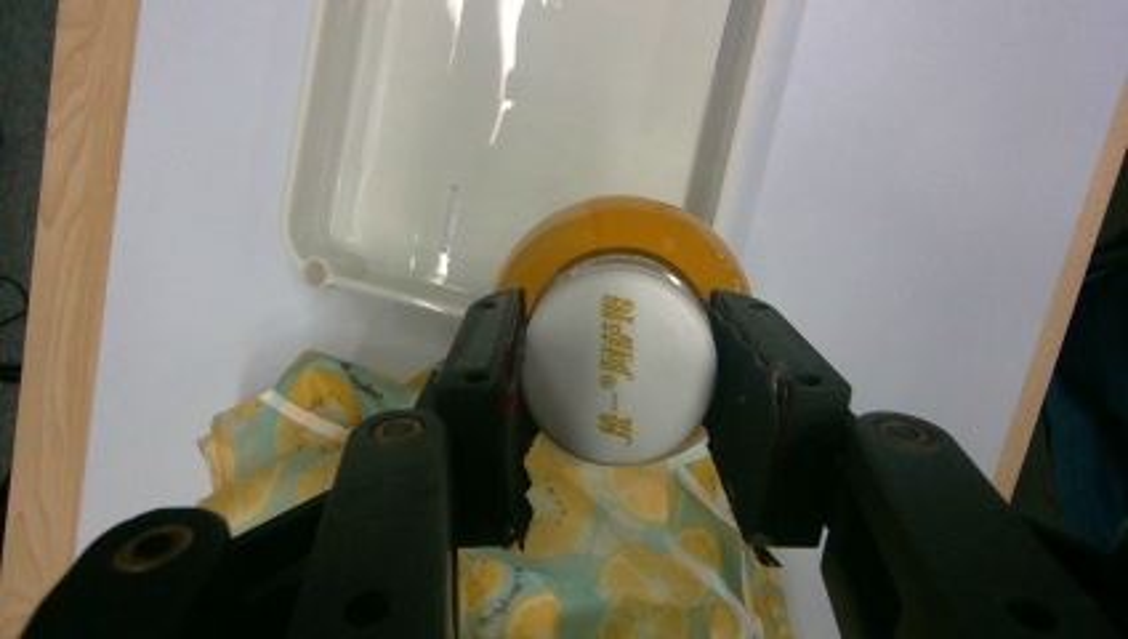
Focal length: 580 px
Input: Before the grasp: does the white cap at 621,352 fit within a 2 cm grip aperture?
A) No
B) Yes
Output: A
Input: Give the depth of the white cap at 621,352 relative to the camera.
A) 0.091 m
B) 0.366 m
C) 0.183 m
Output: A
